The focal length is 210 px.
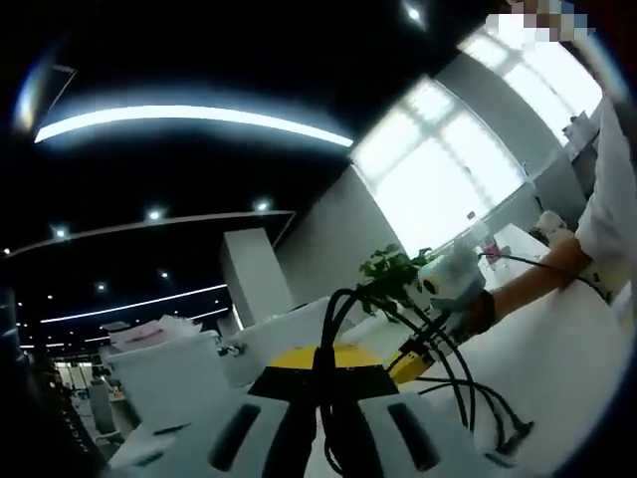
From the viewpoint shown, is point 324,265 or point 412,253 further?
point 324,265

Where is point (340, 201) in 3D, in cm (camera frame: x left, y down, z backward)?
(-24.3, -64.7, -328.1)

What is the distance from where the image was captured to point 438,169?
6.912 ft

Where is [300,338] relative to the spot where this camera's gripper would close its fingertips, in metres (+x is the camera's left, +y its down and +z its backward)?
(0.089, 0.292, -0.573)

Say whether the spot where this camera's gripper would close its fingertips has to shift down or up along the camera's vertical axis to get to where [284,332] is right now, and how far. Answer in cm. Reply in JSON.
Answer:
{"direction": "down", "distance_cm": 25.8}

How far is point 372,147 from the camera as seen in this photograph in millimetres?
2705

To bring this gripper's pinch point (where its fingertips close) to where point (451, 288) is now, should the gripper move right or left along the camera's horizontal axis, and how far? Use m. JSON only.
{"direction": "right", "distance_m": 0.152}

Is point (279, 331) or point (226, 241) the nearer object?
point (279, 331)

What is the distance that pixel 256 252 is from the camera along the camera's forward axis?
3.249 metres

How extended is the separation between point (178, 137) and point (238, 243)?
1.887m

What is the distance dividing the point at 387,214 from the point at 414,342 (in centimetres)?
262.2

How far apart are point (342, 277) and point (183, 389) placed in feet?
10.173

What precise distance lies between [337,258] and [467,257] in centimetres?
326.7

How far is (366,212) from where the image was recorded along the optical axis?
115.72 inches

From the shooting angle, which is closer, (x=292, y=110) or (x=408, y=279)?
(x=408, y=279)

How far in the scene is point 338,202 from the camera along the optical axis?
10.860 feet

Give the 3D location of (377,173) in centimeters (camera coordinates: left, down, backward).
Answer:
(-71.9, -94.8, -272.8)

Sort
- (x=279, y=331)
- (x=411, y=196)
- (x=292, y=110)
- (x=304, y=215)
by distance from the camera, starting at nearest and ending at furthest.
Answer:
(x=279, y=331) → (x=292, y=110) → (x=411, y=196) → (x=304, y=215)

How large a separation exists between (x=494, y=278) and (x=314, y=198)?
134.28 inches

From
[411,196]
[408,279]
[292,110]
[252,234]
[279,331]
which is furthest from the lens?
[252,234]

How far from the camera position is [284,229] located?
4.390m

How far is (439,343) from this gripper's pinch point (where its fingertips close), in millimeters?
159

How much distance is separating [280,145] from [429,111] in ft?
6.547

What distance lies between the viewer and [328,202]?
11.445ft

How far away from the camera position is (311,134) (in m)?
2.165

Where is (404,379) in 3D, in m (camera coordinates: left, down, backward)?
(-0.089, 0.155, -0.188)

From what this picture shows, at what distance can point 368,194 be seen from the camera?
9.435ft
